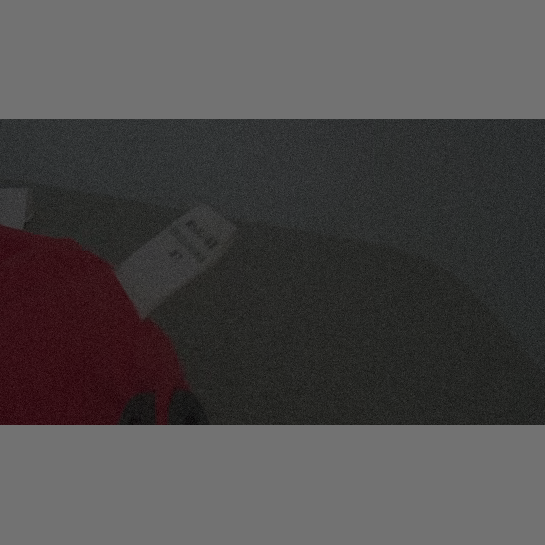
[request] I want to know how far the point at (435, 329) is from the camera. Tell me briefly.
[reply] The camera depth at the point at (435, 329) is 14.4 inches.
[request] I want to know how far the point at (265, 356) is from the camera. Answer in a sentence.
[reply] The estimated depth of the point at (265, 356) from the camera is 10.6 inches.
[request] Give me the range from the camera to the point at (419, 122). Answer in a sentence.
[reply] The point at (419, 122) appears at a camera distance of 23.7 inches.
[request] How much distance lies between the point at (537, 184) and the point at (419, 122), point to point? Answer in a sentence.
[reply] The point at (537, 184) and the point at (419, 122) sit about 6.2 inches from each other.
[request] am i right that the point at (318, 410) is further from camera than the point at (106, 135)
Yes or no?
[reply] no
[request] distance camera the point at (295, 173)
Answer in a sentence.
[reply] From the viewpoint of this photo, the point at (295, 173) is 23.9 inches away.
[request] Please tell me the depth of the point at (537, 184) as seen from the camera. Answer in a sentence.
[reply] The distance between the lens and the point at (537, 184) is 25.3 inches.
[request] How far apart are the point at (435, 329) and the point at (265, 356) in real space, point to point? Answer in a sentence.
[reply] The Euclidean distance from the point at (435, 329) to the point at (265, 356) measures 5.8 inches.
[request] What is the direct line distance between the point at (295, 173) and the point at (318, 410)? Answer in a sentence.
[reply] The Euclidean distance from the point at (295, 173) to the point at (318, 410) measures 15.8 inches.
